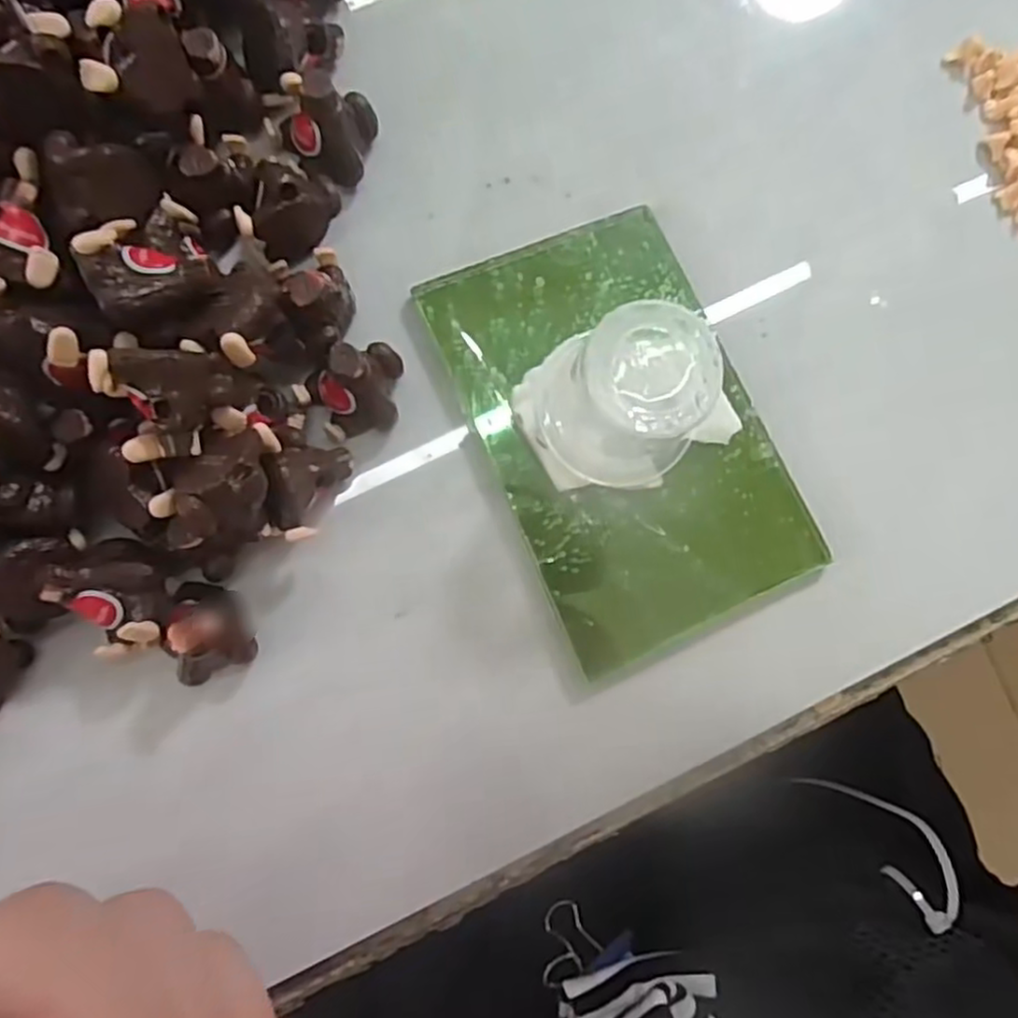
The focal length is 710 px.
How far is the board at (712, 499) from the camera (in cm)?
17.3
